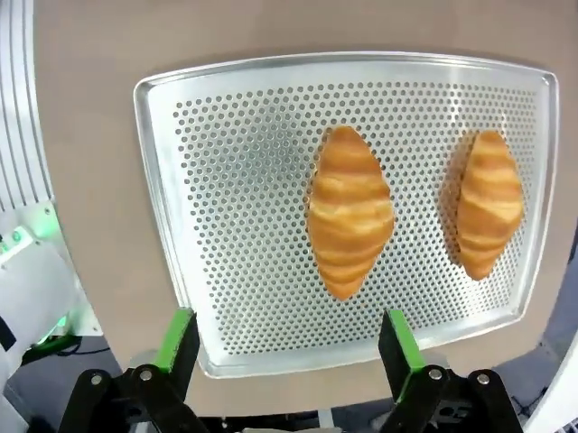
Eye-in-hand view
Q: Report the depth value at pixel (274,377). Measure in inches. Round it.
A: 14 in
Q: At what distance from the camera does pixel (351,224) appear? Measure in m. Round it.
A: 0.24 m
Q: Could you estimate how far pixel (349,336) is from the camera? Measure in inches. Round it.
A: 13 in
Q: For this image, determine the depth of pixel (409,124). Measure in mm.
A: 257 mm
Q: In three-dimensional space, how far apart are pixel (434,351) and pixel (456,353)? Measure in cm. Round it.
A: 4 cm
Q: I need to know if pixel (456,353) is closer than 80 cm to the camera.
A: Yes
